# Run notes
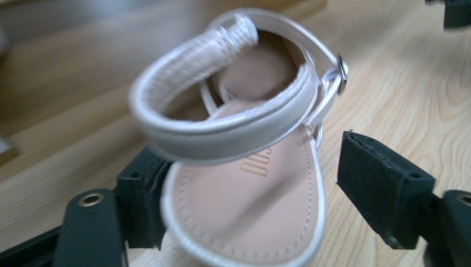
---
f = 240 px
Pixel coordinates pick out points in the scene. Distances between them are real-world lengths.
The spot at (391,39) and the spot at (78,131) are 13.1 inches apart.
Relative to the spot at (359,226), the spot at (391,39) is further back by 5.8 inches.
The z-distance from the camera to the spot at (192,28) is 9.8 inches.
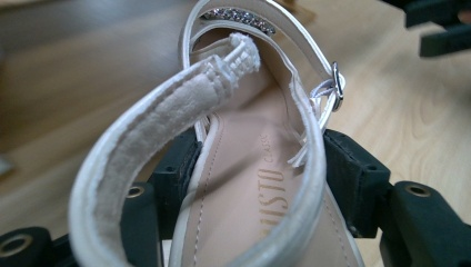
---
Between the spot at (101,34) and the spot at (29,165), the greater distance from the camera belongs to the spot at (101,34).
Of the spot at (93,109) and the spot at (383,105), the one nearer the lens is the spot at (93,109).
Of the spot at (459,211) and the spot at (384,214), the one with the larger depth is the spot at (459,211).
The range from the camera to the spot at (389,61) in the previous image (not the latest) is 9.9 inches.
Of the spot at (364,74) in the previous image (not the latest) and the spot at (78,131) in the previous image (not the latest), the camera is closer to the spot at (78,131) in the previous image (not the latest).
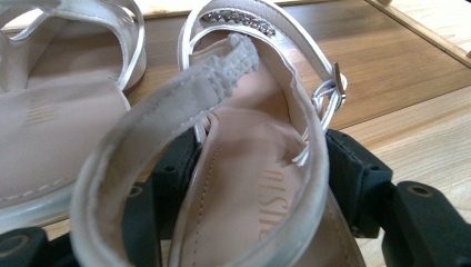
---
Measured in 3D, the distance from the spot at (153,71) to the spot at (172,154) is 5.4 inches.
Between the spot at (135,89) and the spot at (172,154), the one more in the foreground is the spot at (172,154).
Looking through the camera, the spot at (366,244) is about 4.6 inches away.
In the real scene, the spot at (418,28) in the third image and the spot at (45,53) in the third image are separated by 15.1 inches, point to point.
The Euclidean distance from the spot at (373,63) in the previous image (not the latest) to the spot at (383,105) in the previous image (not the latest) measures 3.0 inches.
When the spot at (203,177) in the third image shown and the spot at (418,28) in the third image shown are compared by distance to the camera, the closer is the spot at (203,177) in the third image shown.
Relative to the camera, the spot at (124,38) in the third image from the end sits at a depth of 8.9 inches.
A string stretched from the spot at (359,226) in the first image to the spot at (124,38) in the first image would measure 9.6 inches.
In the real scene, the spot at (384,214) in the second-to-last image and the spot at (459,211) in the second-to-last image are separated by 6.5 inches, point to point.
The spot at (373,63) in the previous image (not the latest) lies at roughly 11.4 inches from the camera.
